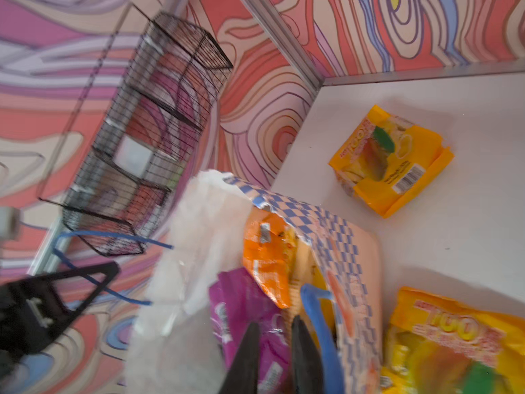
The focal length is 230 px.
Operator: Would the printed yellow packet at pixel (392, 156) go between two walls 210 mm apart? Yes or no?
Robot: Yes.
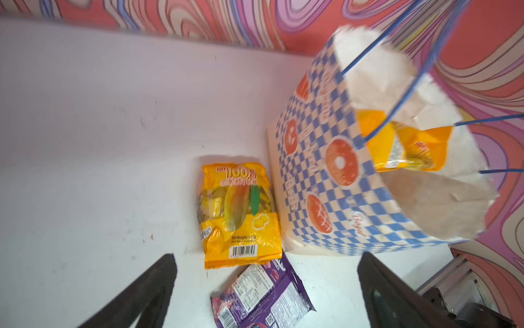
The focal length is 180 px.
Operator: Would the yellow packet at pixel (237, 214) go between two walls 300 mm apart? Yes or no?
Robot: Yes.
